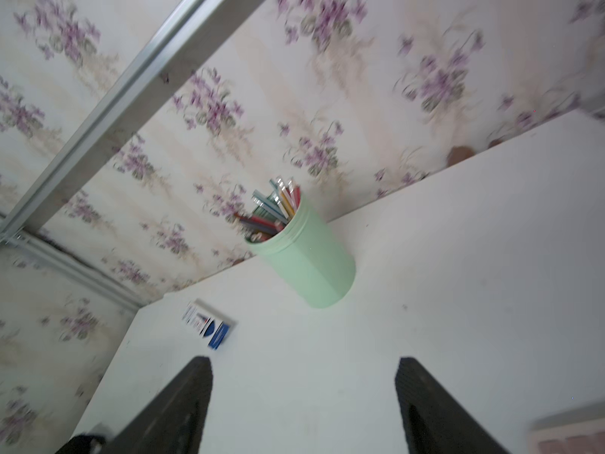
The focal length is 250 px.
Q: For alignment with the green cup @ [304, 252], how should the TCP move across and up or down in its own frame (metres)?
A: right 0.01, down 0.09
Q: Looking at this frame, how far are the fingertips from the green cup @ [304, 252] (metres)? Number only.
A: 0.23
